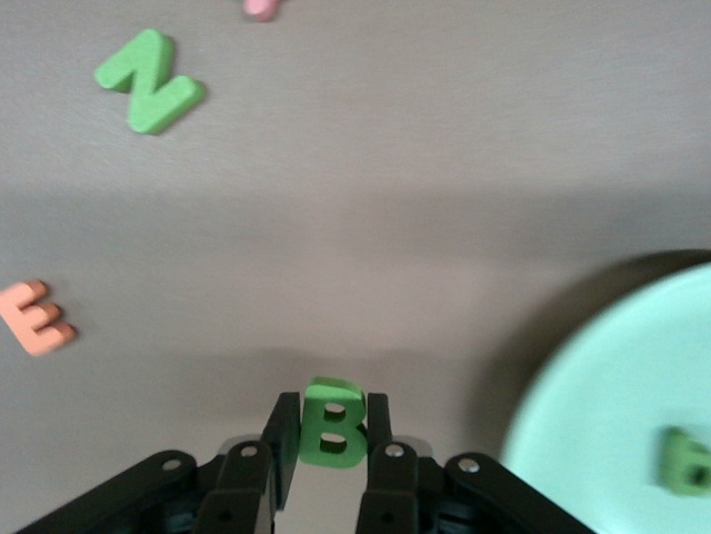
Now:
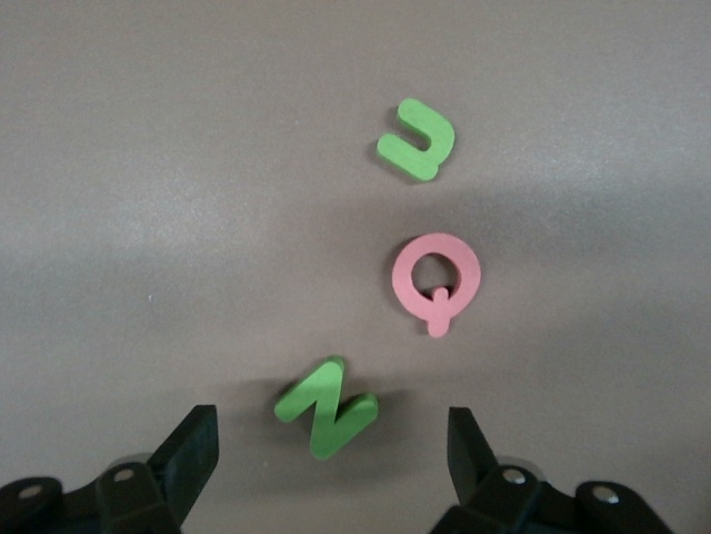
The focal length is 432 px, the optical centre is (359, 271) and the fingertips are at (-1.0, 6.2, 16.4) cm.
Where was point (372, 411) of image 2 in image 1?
[190, 84]
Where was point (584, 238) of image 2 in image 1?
out of view
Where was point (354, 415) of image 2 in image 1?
[173, 86]
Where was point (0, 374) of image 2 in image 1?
out of view
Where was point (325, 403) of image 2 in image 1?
[144, 74]
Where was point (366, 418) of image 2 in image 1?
[183, 90]
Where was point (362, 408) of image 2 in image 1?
[178, 82]
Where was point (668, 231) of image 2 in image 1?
out of view
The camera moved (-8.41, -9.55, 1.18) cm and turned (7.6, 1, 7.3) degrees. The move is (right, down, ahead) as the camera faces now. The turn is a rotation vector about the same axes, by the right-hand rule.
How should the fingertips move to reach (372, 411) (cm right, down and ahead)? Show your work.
In image 1: (190, 84)
Lens distortion: small
With the camera's turn undone = (190, 84) rotated by (-7.6, -1, -7.3) degrees = (171, 170)
Parallax in y = 170 - 411 = -241 px
Pixels from centre = 170 - 271 = -101 px
Depth = (focal length * move down - pixels from centre * move ahead) / parallax = (432 * (-9.55) - (-101) * 1.18) / (-241) = (-4125.6 - (-119.18)) / (-241) = -4006.42 / (-241) = 16.6 cm
Right of the camera = (x - centre x) * depth / focal length = (372 - 359) * 16.6 / 432 = 0.5 cm
Down from the camera = (y - centre y) * depth / focal length = (411 - 271) * 16.6 / 432 = 5.4 cm
Offset = (right, down, depth) - fingertips = (0.5, 5.4, 16.6) - (-1.0, 6.2, 16.4) = (1.5, -0.8, 0.2) cm
Between the fingers? yes
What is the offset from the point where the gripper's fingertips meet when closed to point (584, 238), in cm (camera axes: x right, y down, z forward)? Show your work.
In image 1: out of view, so can't triangulate
Depth: about 16.6 cm
Right of the camera: about 8.8 cm
Down from the camera: about -1.3 cm
Offset = (right, down, depth) - fingertips = (8.8, -1.3, 16.6) - (-1.0, 6.2, 16.4) = (9.8, -7.5, 0.2) cm
Between the fingers? no
